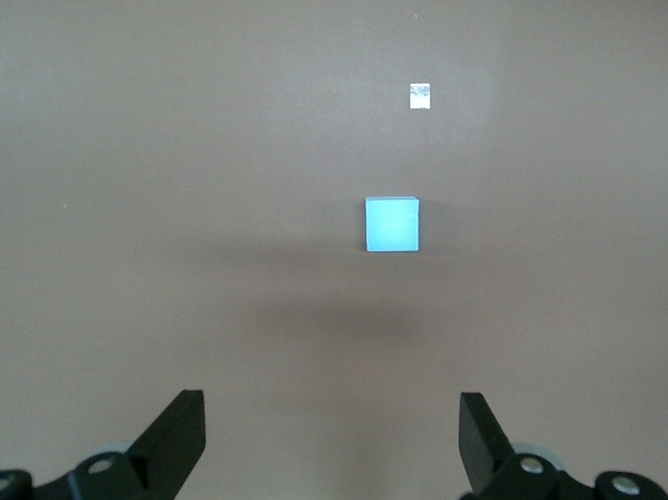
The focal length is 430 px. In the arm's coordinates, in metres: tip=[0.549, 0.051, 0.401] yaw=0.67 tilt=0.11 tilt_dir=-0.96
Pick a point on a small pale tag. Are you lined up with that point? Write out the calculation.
Small pale tag: at (420, 96)
Where the gripper would land: (354, 223)
Offset right in the image ≈ 0.085 m
Offset up in the image ≈ 0.157 m
Image right, in the arm's axes = (cos(yaw), sin(yaw)) = (cos(0.67), sin(0.67)) = (0.784, 0.621)
Image up, in the arm's axes = (-sin(yaw), cos(yaw)) = (-0.621, 0.784)
Move = offset right × image right + offset up × image up = 0.085 × (0.784, 0.621) + 0.157 × (-0.621, 0.784) = (-0.031, 0.176) m
New position = tip + move = (0.549, 0.051) + (-0.031, 0.176) = (0.518, 0.227) m
Length of the move = √((-0.031)² + 0.176²) = 0.179 m
Lined up (within 0.02 m)? 0.179 ≥ 0.02, so no
